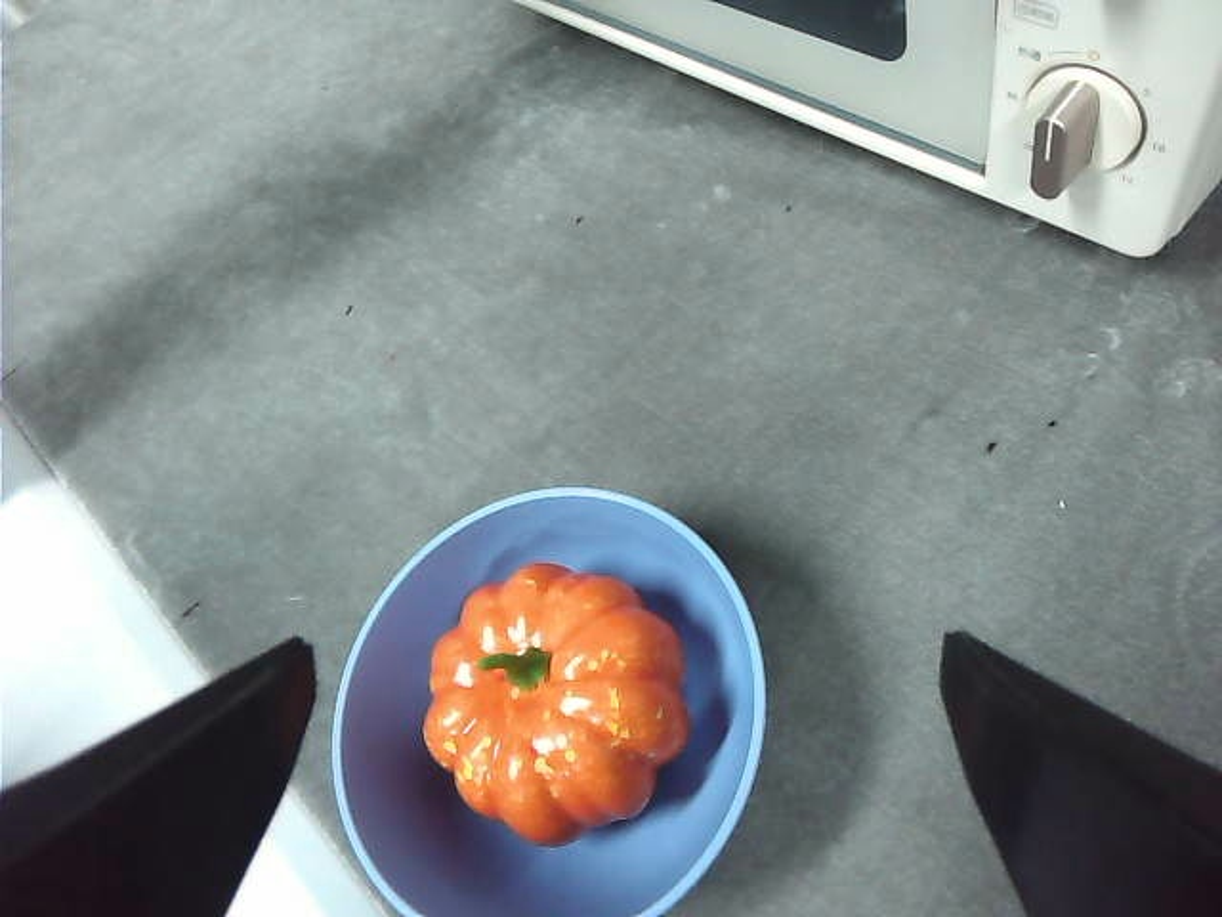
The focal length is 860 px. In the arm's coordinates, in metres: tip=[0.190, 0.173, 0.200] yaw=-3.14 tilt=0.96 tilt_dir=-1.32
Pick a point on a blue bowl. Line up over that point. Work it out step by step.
Blue bowl: at (440, 860)
Going straight down, the gripper lands at: (811, 840)
Error right in the image ≈ -0.108 m
Error up in the image ≈ -0.007 m
Image right, in the arm's axes = (cos(yaw), sin(yaw)) = (cos(-3.14), sin(-3.14)) = (-1.000, -0.002)
Image up, in the arm's axes = (-sin(yaw), cos(yaw)) = (0.002, -1.000)
Move = error right · image right + error up · image up = -0.108 · (-1.000, -0.002) + (-0.007) · (0.002, -1.000) = (0.108, 0.007) m
Target = tip + move = (0.190, 0.173) + (0.108, 0.007) = (0.298, 0.180) m
Distance to move = √(0.108² + 0.007²) = 0.108 m
Already lined up (within 0.02 m)? 0.108 ≥ 0.02, so no
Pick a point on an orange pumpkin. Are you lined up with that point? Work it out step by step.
Orange pumpkin: at (558, 715)
Going straight down, the gripper lands at: (811, 840)
Error right in the image ≈ -0.061 m
Error up in the image ≈ 0.027 m
Image right, in the arm's axes = (cos(yaw), sin(yaw)) = (cos(-3.14), sin(-3.14)) = (-1.000, -0.002)
Image up, in the arm's axes = (-sin(yaw), cos(yaw)) = (0.002, -1.000)
Move = error right · image right + error up · image up = -0.061 · (-1.000, -0.002) + 0.027 · (0.002, -1.000) = (0.061, -0.027) m
Target = tip + move = (0.190, 0.173) + (0.061, -0.027) = (0.251, 0.146) m
Distance to move = √(0.061² + (-0.027)²) = 0.067 m
Lined up (within 0.02 m)? 0.067 ≥ 0.02, so no
